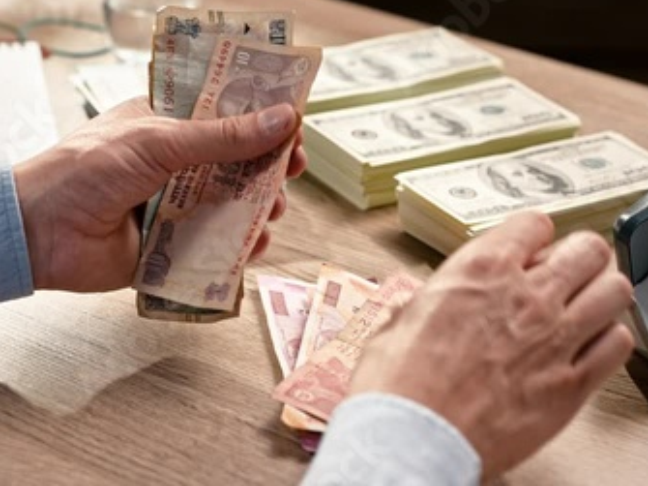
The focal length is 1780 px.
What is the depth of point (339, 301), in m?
0.907
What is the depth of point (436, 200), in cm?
95.3
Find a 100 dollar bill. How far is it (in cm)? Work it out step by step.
Pixel: (436, 128)
Edges: (306, 146), (577, 117)
Apparent size = sqrt((577 - 306)^2 + (146 - 117)^2) = 273 px
Real size: about 15.9 cm
Depth = focal length * real size / apparent size = 1780 * 15.9 / 273 = 103.7 cm
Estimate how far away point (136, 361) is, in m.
0.873
